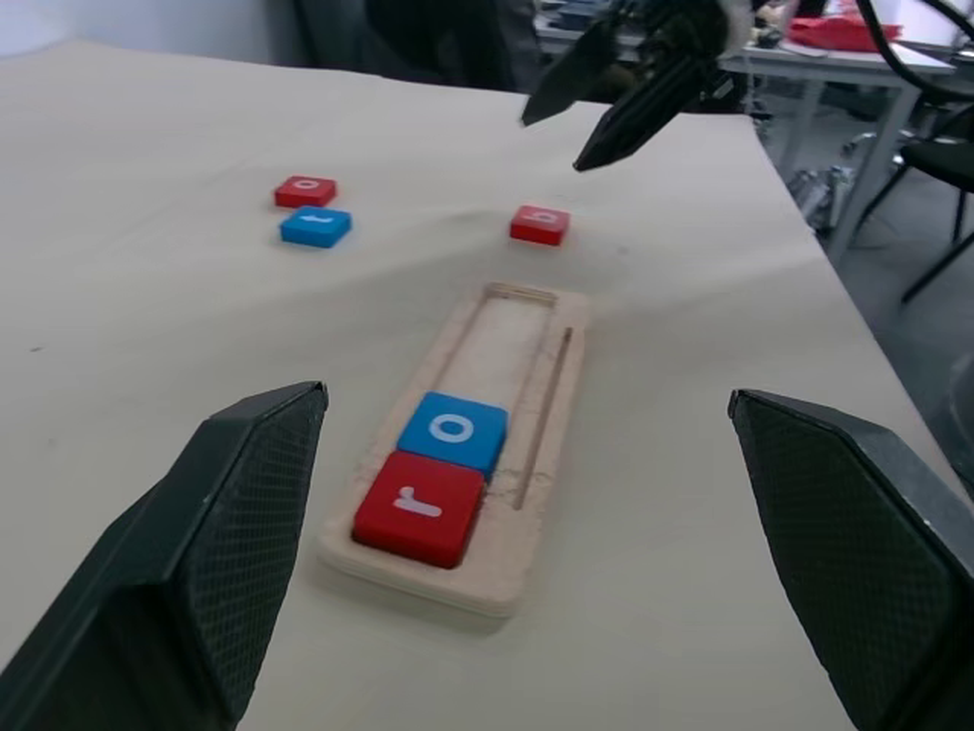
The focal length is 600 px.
Side to side, the width of the blue block at (451, 430) is about 30 mm.
Relative to the camera, the wooden tray sits at a depth of 246 mm.
